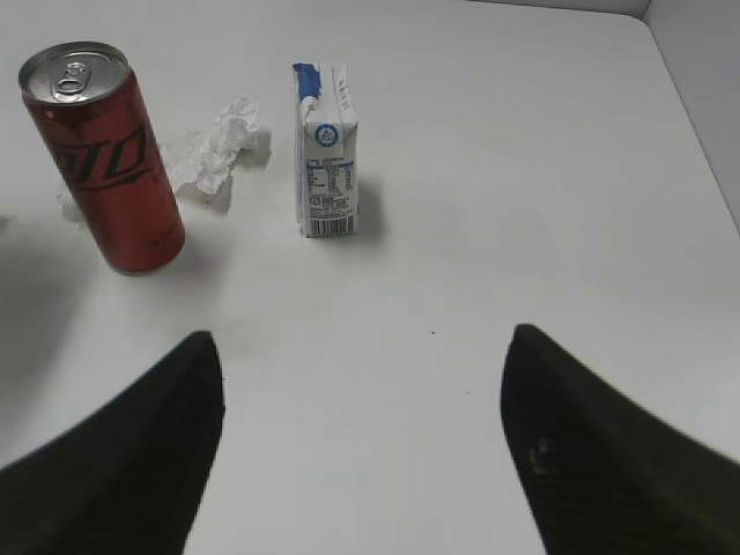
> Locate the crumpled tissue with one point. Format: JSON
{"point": [214, 143]}
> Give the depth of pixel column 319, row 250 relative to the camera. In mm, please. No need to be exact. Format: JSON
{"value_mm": 401}
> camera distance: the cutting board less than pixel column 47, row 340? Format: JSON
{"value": null}
